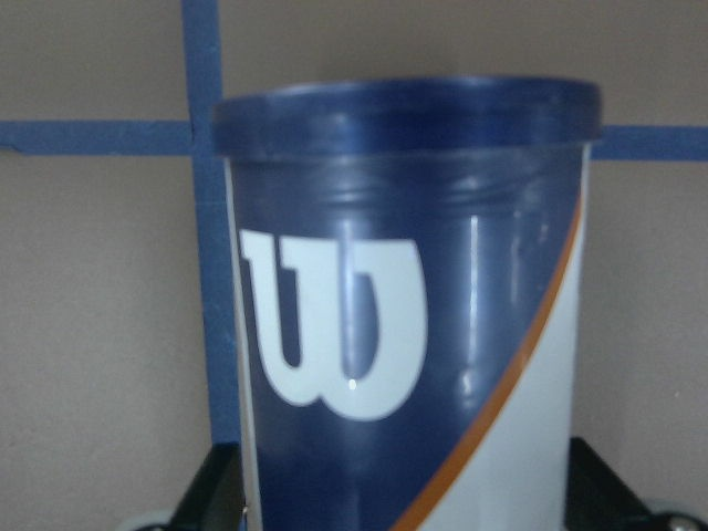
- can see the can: Yep.
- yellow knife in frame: Nope.
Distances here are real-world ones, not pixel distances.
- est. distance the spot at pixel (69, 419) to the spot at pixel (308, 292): 0.129 m.
